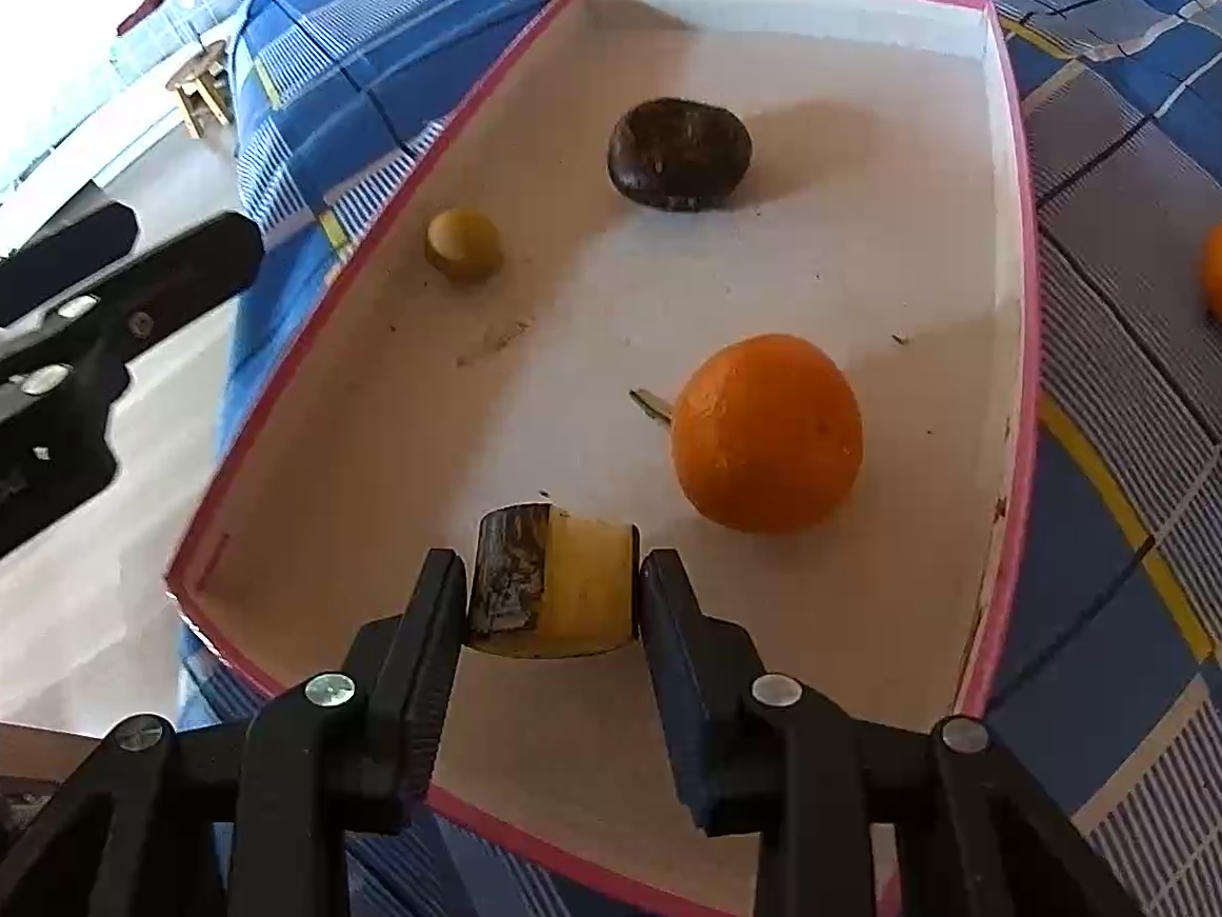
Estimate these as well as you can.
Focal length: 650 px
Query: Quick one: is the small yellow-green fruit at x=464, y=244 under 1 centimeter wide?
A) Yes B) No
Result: B) No
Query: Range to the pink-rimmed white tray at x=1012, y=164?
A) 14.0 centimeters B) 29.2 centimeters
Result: A) 14.0 centimeters
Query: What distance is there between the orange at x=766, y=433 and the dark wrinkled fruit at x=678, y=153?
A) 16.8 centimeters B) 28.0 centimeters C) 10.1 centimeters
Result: C) 10.1 centimeters
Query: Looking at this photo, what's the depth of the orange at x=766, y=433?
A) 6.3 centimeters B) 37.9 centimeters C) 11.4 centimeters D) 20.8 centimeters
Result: C) 11.4 centimeters
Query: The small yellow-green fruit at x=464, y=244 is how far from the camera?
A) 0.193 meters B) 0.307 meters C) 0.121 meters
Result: A) 0.193 meters
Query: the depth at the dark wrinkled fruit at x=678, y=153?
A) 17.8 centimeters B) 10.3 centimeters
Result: A) 17.8 centimeters
